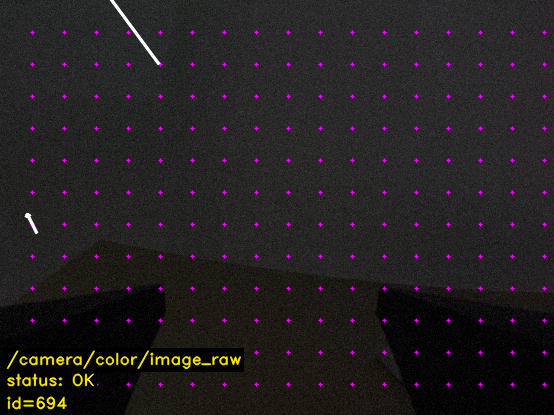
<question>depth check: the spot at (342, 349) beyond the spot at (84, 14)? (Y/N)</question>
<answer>N</answer>
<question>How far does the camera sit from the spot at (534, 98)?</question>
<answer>56.1 centimeters</answer>
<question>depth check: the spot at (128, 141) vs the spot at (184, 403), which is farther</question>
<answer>The spot at (128, 141)</answer>
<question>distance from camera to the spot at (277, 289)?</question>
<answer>50.3 centimeters</answer>
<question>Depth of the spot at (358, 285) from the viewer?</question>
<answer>56.3 centimeters</answer>
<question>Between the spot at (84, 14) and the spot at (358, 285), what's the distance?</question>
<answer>65.7 centimeters</answer>
